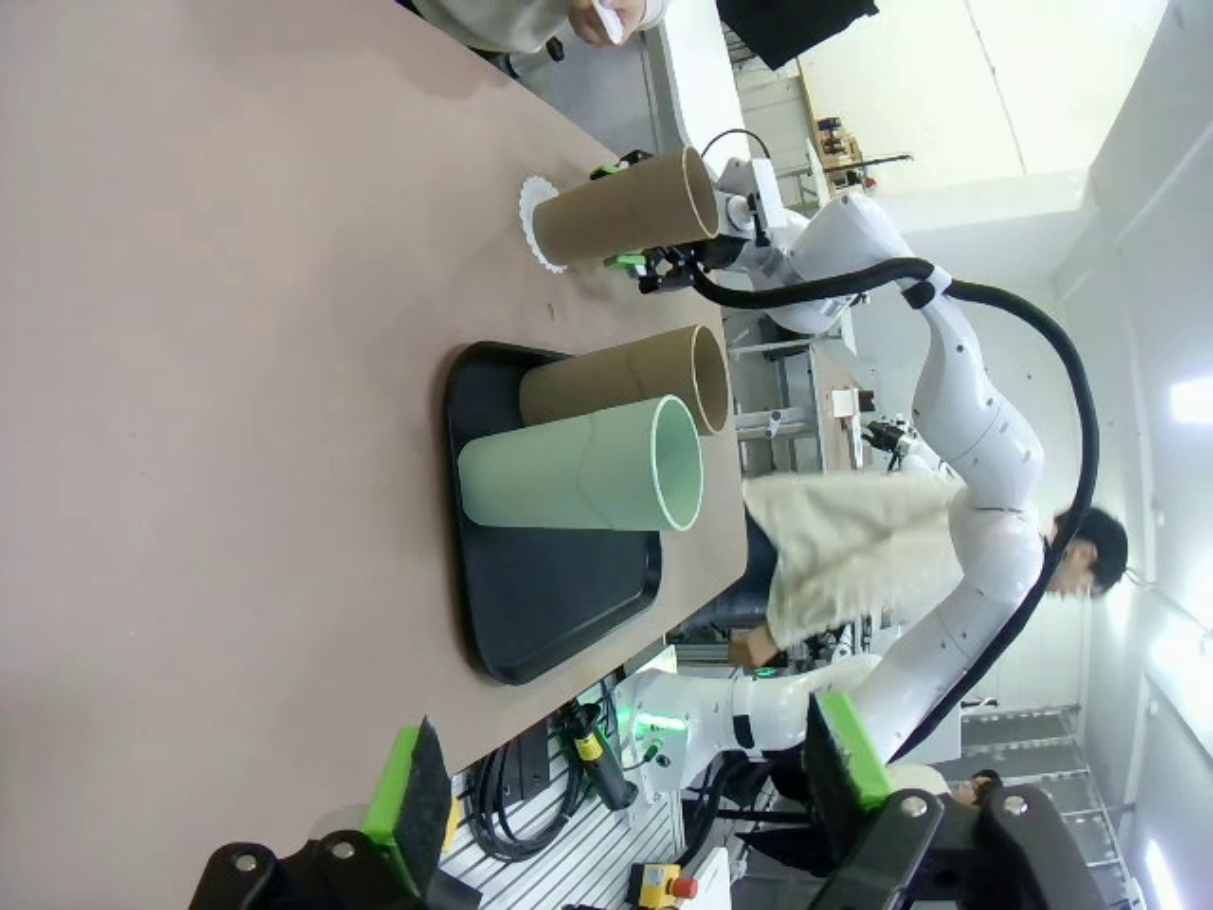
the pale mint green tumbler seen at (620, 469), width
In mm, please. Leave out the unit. 73
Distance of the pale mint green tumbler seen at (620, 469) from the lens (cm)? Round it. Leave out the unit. 41
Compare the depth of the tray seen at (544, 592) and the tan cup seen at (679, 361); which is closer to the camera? tan cup
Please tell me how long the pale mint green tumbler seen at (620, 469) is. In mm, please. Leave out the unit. 170
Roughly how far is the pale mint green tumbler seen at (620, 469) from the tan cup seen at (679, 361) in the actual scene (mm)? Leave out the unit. 117
